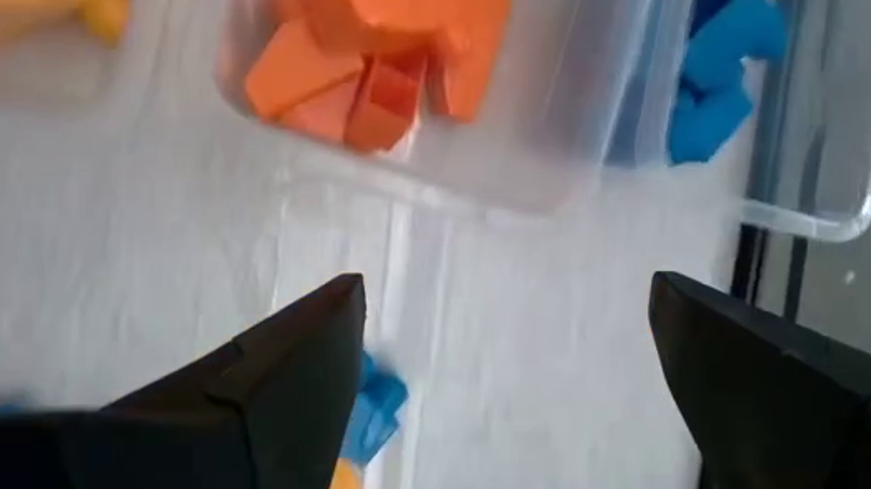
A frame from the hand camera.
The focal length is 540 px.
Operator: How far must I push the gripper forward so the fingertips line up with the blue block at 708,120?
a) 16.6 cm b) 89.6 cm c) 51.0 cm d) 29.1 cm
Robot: d) 29.1 cm
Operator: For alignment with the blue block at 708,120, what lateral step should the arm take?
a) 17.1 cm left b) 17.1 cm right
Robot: b) 17.1 cm right
